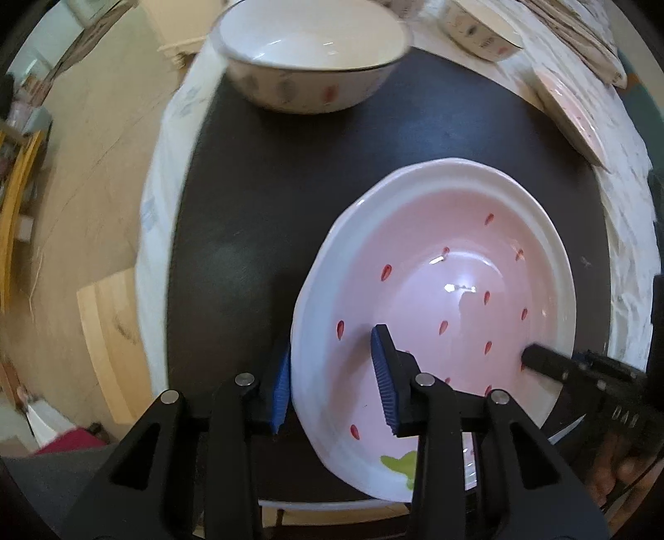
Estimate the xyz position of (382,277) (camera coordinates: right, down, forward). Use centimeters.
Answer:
(2.4, 0.5, 12.6)

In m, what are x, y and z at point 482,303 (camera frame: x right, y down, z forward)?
(0.091, 0.022, 0.137)

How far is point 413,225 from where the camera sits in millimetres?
123

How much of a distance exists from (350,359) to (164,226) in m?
0.135

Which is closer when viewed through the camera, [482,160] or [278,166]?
[278,166]

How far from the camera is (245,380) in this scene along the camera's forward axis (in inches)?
2.97

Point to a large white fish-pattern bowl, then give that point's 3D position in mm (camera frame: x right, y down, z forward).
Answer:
[311,54], at (-15, -146, 130)

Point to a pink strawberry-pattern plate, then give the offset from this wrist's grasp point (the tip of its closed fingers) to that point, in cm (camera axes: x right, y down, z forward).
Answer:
(448,290), offset (6.6, -2.1, 0.5)

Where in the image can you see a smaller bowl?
(481,29)

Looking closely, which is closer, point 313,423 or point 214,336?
point 313,423

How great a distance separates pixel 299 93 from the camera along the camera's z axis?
10.7 cm

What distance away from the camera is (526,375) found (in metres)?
0.128

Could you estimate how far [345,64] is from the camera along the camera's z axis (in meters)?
0.135

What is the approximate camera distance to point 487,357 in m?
0.134

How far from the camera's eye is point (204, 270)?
0.131 metres

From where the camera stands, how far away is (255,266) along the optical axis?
0.446 feet

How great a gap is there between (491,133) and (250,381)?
0.247 m

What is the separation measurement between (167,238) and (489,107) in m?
0.290

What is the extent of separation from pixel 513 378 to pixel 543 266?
7.8 centimetres

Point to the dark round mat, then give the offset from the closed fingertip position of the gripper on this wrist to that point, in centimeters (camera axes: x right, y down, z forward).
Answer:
(257, 199), offset (-4.4, -7.4, 0.8)

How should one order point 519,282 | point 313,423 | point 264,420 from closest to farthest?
1. point 264,420
2. point 313,423
3. point 519,282
